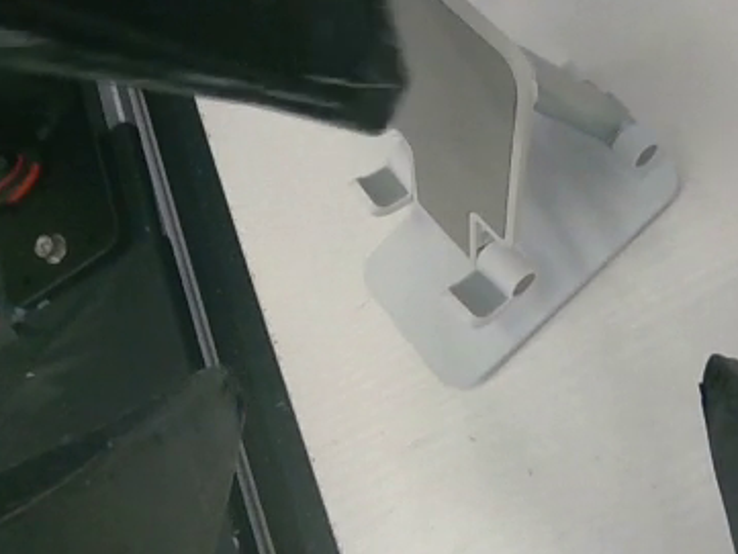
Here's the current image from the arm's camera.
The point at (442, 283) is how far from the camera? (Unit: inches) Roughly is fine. 12 inches
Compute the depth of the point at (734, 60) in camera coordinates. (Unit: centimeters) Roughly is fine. 26 centimeters
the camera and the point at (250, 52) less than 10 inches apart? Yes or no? yes
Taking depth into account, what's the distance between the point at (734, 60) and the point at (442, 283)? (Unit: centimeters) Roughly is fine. 13 centimeters
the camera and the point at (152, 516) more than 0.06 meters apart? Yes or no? yes
